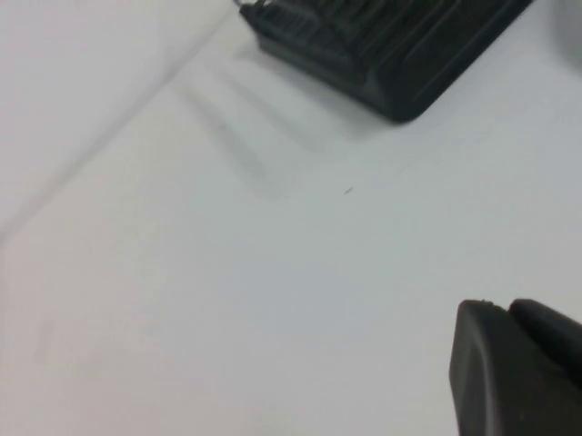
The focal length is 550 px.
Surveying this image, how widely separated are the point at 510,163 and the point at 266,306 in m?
0.169

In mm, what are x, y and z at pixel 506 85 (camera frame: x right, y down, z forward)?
(138, -87, 347)

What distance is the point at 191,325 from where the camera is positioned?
0.387 metres

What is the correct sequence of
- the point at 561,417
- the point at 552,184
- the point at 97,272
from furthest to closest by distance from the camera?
the point at 97,272
the point at 552,184
the point at 561,417

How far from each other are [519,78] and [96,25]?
0.514m

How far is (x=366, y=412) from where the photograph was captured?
0.892 ft

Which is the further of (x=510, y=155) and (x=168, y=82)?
(x=168, y=82)

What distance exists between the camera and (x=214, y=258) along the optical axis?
1.356 ft

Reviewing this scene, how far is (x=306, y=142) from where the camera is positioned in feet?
1.411

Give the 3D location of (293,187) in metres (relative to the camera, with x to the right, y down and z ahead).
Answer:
(0.006, -0.028, 0.404)

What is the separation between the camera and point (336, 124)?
0.423 metres

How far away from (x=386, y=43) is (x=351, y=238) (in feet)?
0.454

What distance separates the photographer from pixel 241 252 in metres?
0.397

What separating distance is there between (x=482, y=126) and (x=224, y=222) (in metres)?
0.201

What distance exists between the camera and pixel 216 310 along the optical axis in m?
0.380

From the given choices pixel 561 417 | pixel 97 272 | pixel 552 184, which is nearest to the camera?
pixel 561 417

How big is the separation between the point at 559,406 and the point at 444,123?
310 mm

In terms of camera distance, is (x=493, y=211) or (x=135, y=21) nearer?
(x=493, y=211)

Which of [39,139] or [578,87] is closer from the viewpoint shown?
[578,87]

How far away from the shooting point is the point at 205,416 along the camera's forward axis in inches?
12.98

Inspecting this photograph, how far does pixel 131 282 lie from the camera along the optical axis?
46.9 centimetres

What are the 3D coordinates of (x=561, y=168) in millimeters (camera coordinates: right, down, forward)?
(147, -30, 296)
